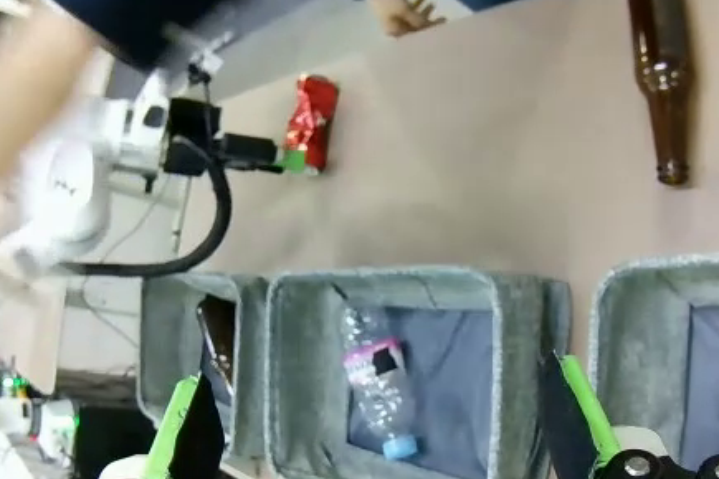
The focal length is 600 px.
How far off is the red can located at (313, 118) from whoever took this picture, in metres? roughly 0.768 metres
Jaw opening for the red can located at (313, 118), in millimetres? roughly 54 millimetres
